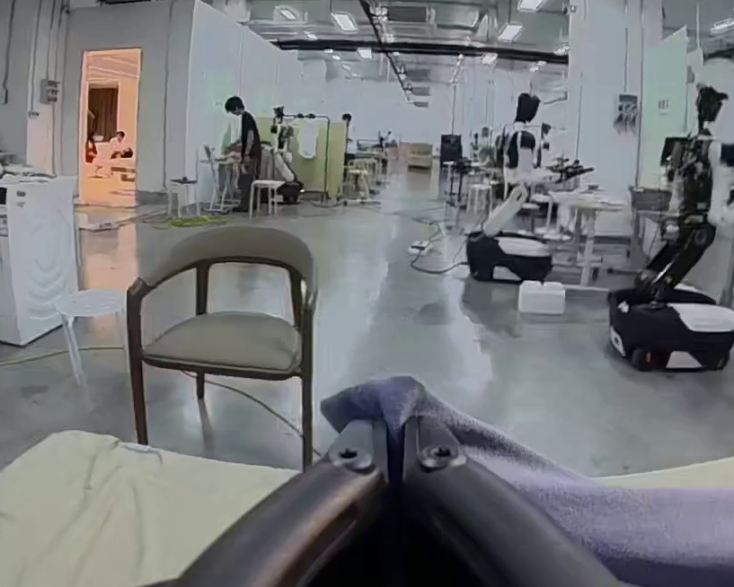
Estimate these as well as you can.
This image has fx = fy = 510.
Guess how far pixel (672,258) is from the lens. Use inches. Estimated at 95.6 in.
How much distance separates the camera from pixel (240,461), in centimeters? It's 171.7 cm away.
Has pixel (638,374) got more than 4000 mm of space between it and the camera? nope
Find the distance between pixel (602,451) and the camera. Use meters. Looks like 1.817 m.
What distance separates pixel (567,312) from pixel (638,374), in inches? approx 38.7 in
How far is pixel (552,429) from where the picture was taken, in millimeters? It's about 2012 mm away.
